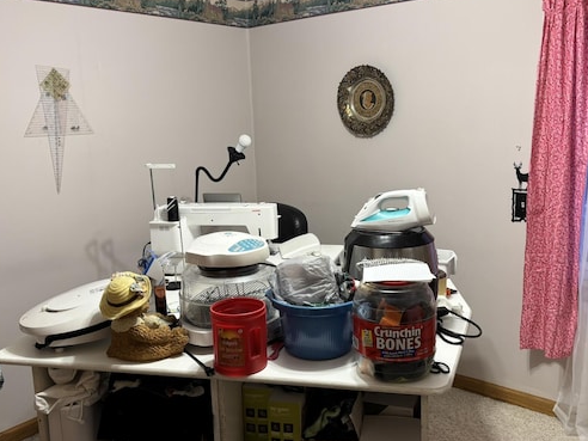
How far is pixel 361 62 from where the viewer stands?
330cm

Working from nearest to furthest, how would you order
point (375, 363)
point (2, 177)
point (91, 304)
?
point (375, 363) < point (91, 304) < point (2, 177)

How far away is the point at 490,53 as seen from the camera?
112 inches

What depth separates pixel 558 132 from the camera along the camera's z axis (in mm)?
2534

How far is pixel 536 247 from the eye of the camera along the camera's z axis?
269 cm

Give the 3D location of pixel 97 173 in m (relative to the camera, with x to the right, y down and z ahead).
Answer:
(-1.03, -0.24, 3.06)

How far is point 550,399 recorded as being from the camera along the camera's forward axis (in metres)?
2.90

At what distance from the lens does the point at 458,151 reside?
3.02 metres

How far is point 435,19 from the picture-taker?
9.82 feet

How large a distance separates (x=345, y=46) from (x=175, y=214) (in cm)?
162

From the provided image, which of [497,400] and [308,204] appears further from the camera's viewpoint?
[308,204]

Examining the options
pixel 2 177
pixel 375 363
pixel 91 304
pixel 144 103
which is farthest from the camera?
pixel 144 103

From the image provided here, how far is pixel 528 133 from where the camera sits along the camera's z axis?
9.13ft

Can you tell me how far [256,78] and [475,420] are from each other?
2420 mm

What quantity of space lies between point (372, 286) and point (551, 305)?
1480mm

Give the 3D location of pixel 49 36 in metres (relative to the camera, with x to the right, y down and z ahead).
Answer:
(-1.18, -0.89, 2.82)

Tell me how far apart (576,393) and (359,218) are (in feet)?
4.85

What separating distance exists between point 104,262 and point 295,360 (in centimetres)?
177

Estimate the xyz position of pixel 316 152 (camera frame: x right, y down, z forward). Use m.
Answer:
(0.14, -0.42, 3.59)

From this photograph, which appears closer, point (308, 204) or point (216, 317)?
point (216, 317)

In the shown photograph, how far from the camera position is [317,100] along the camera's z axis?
352cm

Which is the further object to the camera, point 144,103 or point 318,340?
point 144,103

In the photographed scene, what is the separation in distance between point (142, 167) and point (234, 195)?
0.96 metres
